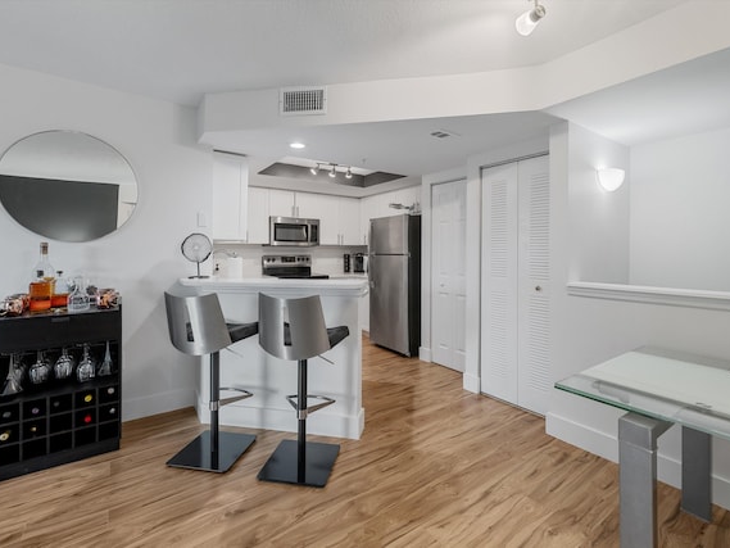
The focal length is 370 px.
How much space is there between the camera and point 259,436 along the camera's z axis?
2515 millimetres

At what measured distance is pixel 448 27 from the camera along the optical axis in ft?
6.24

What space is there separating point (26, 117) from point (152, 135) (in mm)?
726

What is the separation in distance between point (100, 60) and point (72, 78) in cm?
44

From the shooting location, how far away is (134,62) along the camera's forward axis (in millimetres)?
2268

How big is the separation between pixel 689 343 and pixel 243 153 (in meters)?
3.43

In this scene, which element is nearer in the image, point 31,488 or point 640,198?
point 31,488

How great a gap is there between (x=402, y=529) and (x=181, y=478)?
125 centimetres

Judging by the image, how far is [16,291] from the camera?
234 centimetres

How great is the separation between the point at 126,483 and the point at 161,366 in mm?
1051

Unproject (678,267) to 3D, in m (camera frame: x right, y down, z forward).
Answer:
(2.33, -0.05, 2.80)

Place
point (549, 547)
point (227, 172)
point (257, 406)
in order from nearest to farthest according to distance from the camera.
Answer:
point (549, 547), point (257, 406), point (227, 172)

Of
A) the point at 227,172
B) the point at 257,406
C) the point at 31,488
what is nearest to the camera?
the point at 31,488

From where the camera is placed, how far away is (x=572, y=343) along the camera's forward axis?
251 centimetres

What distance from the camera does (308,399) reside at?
2.61m

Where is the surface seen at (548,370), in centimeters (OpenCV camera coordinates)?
(141, 74, 287)

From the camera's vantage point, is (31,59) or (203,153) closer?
(31,59)

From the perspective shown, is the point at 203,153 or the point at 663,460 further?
the point at 203,153

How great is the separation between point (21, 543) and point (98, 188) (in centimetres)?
209

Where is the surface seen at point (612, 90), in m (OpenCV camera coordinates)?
(1.35, -1.00, 2.04)

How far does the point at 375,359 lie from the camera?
445 centimetres

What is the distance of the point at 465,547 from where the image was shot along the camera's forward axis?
5.26 feet

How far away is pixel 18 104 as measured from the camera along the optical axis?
234 centimetres
